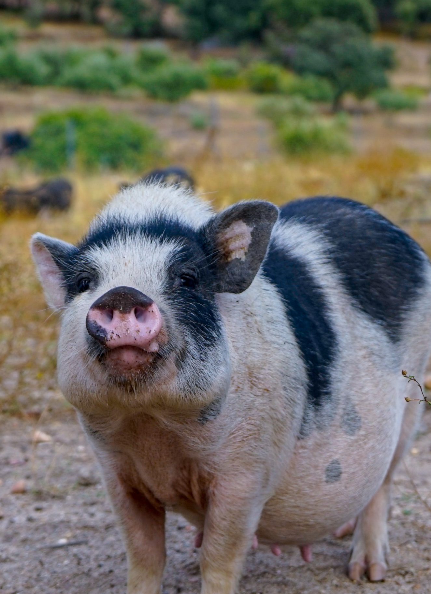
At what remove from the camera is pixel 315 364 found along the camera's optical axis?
346 cm

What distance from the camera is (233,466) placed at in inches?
125

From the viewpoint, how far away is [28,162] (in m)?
24.0

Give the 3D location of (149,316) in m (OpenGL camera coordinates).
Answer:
(-0.18, -0.05, -2.66)

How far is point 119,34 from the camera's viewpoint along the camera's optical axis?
69691mm

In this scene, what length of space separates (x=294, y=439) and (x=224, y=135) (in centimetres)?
3226

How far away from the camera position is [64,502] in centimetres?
502

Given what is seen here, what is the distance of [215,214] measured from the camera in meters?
3.34

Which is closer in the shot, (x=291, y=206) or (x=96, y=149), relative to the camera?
(x=291, y=206)

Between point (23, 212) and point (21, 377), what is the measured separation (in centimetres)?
755

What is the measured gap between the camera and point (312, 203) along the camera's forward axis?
4201mm

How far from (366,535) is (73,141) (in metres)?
22.6

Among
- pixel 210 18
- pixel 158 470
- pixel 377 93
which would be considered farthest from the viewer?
pixel 210 18

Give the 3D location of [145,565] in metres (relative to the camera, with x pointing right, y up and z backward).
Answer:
(-0.26, -0.99, -3.51)

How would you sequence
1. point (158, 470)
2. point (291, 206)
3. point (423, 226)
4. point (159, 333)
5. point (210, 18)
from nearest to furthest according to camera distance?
point (159, 333) → point (158, 470) → point (291, 206) → point (423, 226) → point (210, 18)

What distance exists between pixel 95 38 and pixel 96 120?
132ft

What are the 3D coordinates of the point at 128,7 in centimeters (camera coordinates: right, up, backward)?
(-625, 2084, -7020)

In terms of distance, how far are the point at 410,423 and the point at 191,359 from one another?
1.71 m

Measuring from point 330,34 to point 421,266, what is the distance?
2146 inches

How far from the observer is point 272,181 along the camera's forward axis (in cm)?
1405

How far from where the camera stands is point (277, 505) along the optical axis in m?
3.51
